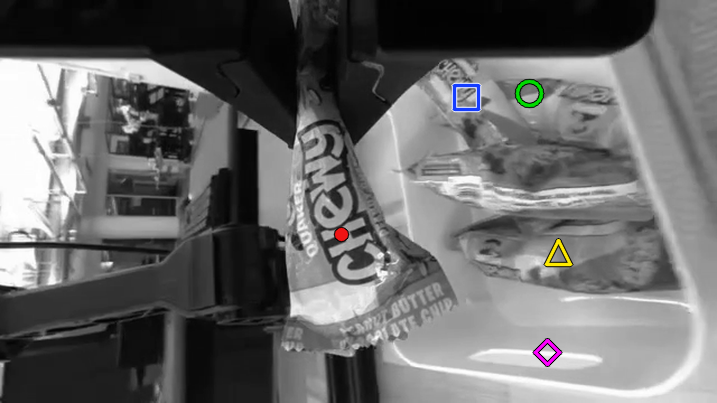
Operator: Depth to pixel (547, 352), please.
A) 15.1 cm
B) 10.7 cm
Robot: A)
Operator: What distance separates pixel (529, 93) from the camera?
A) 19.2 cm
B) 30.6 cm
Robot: A)
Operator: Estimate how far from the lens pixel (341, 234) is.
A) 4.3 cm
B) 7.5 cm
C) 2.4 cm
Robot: B)
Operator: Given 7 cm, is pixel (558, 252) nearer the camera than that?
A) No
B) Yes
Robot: A)
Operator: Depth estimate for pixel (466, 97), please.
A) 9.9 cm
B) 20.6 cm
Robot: B)
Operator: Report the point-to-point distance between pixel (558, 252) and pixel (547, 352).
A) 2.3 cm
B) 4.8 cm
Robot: B)
